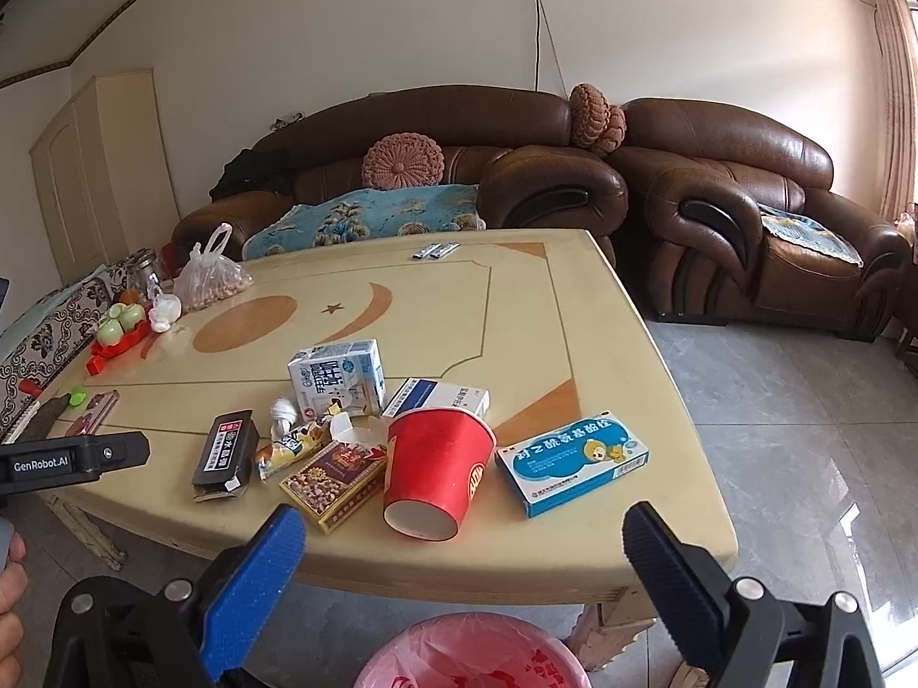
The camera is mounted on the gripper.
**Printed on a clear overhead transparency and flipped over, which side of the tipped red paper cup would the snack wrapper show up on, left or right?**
Right

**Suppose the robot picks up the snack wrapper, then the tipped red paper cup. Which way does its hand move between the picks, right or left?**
Right

